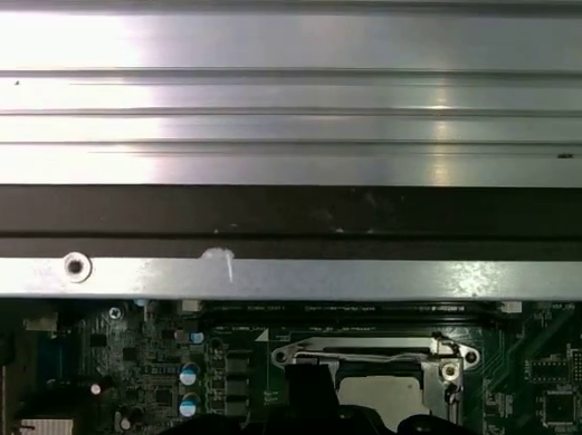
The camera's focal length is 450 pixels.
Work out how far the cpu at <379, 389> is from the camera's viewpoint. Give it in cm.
21.3

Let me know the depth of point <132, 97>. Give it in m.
0.245

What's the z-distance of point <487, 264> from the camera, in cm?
7.2

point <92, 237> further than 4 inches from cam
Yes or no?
No.

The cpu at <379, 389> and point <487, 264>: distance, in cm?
15.9

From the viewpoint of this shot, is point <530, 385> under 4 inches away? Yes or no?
No.

